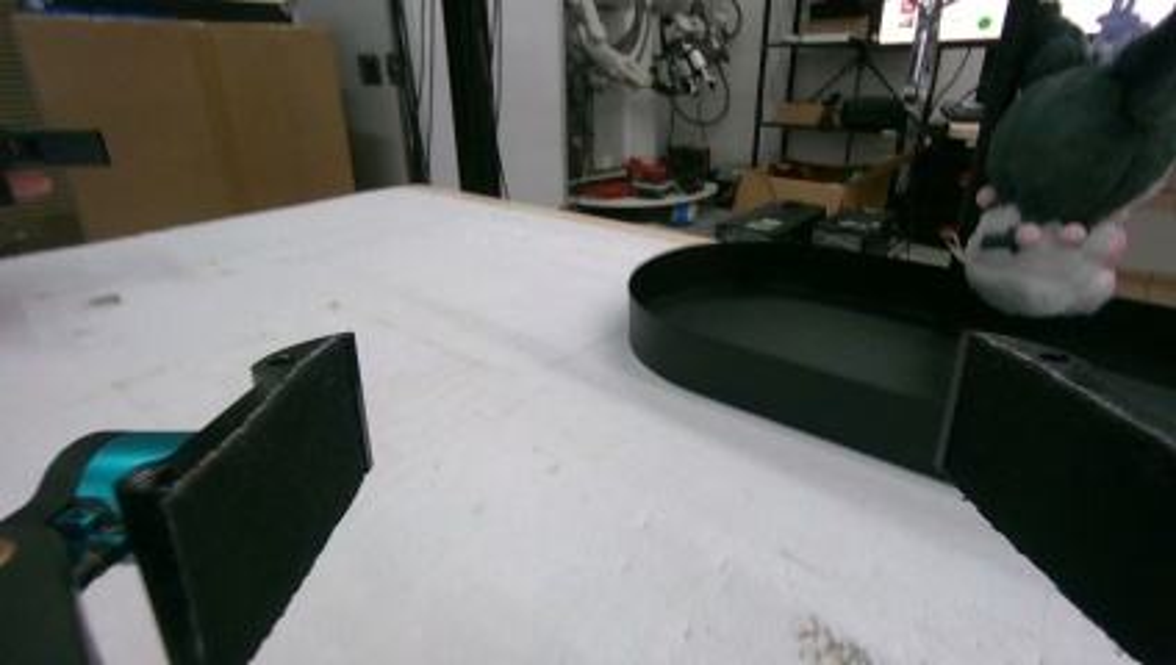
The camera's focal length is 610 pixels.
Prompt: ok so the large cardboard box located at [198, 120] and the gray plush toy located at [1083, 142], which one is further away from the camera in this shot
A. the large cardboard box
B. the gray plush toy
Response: A.

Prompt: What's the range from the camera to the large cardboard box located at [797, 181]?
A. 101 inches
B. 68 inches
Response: A.

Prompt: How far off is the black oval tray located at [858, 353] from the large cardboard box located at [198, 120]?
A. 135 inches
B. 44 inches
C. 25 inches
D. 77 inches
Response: D.

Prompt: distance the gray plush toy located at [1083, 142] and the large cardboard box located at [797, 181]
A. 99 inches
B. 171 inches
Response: A.

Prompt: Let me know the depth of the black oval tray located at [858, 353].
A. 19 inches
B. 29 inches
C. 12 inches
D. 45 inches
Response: C.

